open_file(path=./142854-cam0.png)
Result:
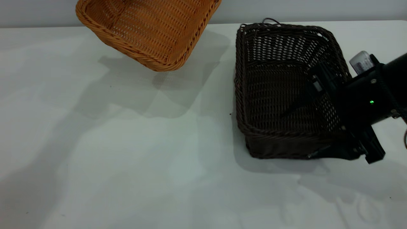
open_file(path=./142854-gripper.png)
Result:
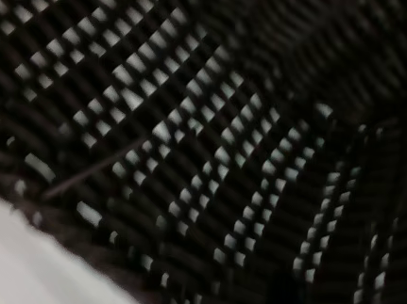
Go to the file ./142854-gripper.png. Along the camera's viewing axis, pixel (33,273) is 56.2 centimetres out.
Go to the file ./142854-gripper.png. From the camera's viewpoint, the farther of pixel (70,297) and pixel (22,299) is pixel (22,299).
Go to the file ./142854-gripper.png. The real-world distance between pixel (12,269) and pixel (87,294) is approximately 11.1 centimetres.
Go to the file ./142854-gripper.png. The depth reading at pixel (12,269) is 58.7 centimetres.
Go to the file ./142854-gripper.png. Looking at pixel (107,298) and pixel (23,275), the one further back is pixel (23,275).
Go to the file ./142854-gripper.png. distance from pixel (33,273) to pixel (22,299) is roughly 8.8 centimetres
